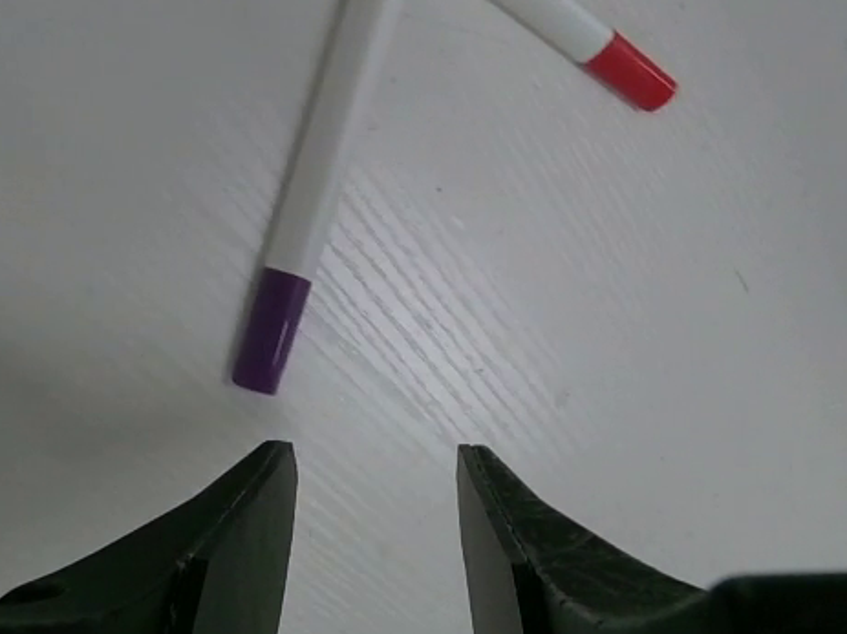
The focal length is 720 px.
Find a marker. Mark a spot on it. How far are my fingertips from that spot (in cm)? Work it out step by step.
Where the fingertips would meet: pixel (373, 457), depth ~ 14.9 cm
Marker: pixel (300, 231), depth ~ 17.8 cm
Ahead = object depth - fingertip depth = 17.8 - 14.9 = 2.9 cm
Right of the fingertips ~ -1.9 cm
Down from the fingertips ~ -5.3 cm
Distance = sqrt(ahead**2 + right**2 + down**2) = sqrt(2.9**2 + (-1.9)**2 + (-5.3)**2) = 6.3 cm
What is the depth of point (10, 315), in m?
0.155
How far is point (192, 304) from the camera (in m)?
0.172
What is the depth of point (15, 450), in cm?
16.0
